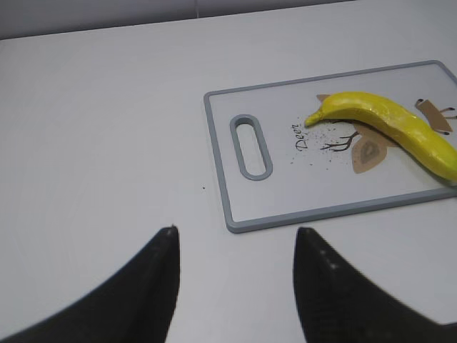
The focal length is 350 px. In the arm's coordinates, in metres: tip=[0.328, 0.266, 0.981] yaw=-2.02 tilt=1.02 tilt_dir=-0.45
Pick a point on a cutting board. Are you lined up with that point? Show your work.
Cutting board: at (310, 179)
Spot straight below the gripper: below the image
Offset right in the image ≈ 0.091 m
Offset up in the image ≈ 0.186 m
Image right, in the arm's axes = (cos(yaw), sin(yaw)) = (cos(-2.02), sin(-2.02)) = (-0.434, -0.901)
Image up, in the arm's axes = (-sin(yaw), cos(yaw)) = (0.901, -0.434)
Move = offset right × image right + offset up × image up = 0.091 × (-0.434, -0.901) + 0.186 × (0.901, -0.434) = (0.128, -0.163) m
Target = tip + move = (0.328, 0.266) + (0.128, -0.163) = (0.456, 0.103) m
Distance to move = √(0.128² + (-0.163)²) = 0.207 m
Lined up (within 0.02 m)? 0.207 ≥ 0.02, so no
